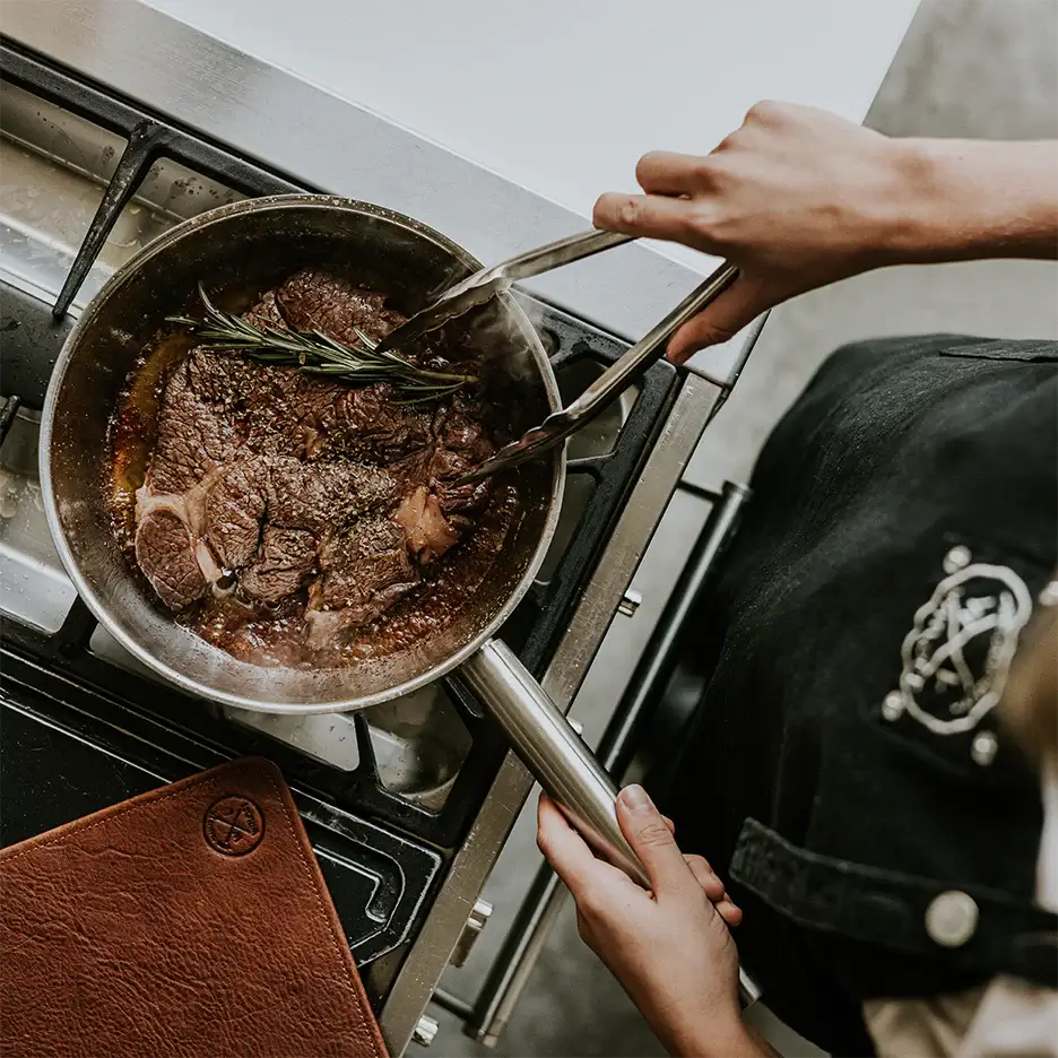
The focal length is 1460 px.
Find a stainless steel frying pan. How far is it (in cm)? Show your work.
Position in the image: (233, 280)
Edges: (142, 252), (640, 879)
Apparent size = sqrt((640 - 142)**2 + (879 - 252)**2) = 801 px
True size ~ 42.5 cm
Distance = focal length * true size / apparent size = 1460 * 42.5 / 801 = 77.5 cm
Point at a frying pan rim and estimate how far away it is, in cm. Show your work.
Position in the image: (53, 412)
Edges: (135, 258), (442, 674)
Apparent size = sqrt((442 - 135)**2 + (674 - 258)**2) = 517 px
True size ~ 26.3 cm
Distance = focal length * true size / apparent size = 1460 * 26.3 / 517 = 74.3 cm
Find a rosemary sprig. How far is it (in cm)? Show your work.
Position in the image: (320, 354)
Edges: (168, 318), (460, 388)
Apparent size = sqrt((460 - 168)**2 + (388 - 318)**2) = 300 px
True size ~ 16.1 cm
Distance = focal length * true size / apparent size = 1460 * 16.1 / 300 = 78.4 cm
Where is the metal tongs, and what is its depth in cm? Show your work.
Position in the image: (605, 382)
Edges: (378, 348), (737, 277)
Apparent size = sqrt((737 - 378)**2 + (348 - 277)**2) = 366 px
True size ~ 18.1 cm
Distance = focal length * true size / apparent size = 1460 * 18.1 / 366 = 72.2 cm
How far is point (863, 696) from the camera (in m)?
0.677
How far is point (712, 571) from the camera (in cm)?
95.3
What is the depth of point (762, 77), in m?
0.812
